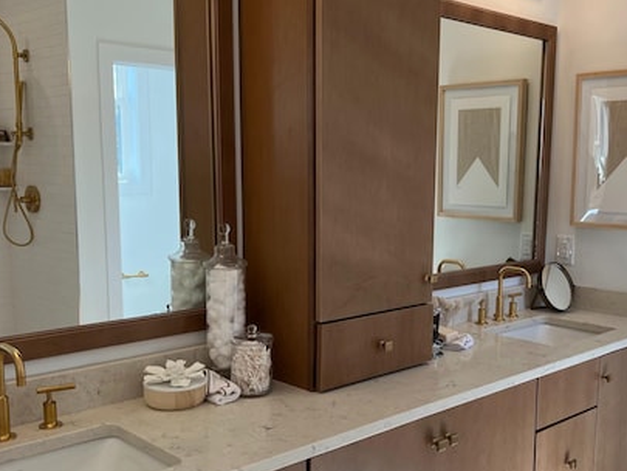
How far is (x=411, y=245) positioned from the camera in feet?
6.55

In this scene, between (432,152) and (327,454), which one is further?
(432,152)

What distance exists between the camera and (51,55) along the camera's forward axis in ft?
5.52

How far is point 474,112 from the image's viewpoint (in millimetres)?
2639

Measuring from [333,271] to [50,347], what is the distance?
0.67 meters

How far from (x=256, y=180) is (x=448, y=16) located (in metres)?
1.04

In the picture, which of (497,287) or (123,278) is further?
(497,287)

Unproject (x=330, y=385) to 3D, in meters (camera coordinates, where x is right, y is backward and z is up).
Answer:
(0.04, -1.83, -0.38)

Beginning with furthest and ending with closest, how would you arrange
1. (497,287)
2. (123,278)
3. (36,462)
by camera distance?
(497,287), (123,278), (36,462)

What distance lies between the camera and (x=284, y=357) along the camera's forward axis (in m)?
1.89

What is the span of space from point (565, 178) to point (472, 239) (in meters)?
0.58

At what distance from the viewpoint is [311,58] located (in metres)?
1.75

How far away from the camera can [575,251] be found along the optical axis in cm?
298

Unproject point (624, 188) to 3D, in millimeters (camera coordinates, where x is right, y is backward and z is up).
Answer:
(1187, -2731, 182)

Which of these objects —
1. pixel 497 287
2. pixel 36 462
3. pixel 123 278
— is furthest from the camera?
pixel 497 287

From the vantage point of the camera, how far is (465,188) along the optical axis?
8.63 feet

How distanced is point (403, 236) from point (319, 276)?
0.31 metres

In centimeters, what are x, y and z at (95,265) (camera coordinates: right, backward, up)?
(-51, -178, -7)

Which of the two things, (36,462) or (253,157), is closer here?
(36,462)

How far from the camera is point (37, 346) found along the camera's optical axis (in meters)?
1.66

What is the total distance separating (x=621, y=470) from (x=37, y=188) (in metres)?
2.12

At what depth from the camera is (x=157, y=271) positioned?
1.88 m

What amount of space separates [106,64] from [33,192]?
347 mm
